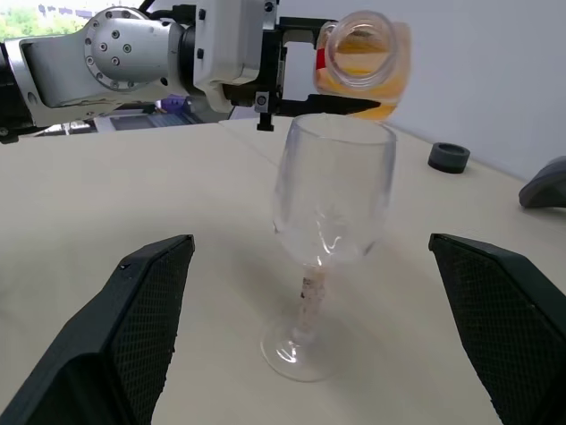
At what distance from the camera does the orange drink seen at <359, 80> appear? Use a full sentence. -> In camera coordinates, the orange drink seen at <359, 80> has a depth of 8.3 inches.
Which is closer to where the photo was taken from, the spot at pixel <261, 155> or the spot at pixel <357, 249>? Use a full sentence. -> Of the spot at pixel <357, 249> and the spot at pixel <261, 155>, the one nearer the lens is the spot at pixel <357, 249>.
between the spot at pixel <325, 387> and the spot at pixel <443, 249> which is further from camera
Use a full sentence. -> Measured from the camera, the farther of the spot at pixel <325, 387> and the spot at pixel <443, 249> is the spot at pixel <325, 387>.
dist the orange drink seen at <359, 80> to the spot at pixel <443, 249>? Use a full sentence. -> The 3D distance between the orange drink seen at <359, 80> and the spot at pixel <443, 249> comes to 5.6 inches.
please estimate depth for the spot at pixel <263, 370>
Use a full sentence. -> The spot at pixel <263, 370> has a depth from the camera of 9.7 inches.
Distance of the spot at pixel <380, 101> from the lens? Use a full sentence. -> The depth at the spot at pixel <380, 101> is 8.7 inches.
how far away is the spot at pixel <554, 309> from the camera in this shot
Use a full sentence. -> The camera is separated from the spot at pixel <554, 309> by 2.5 inches.
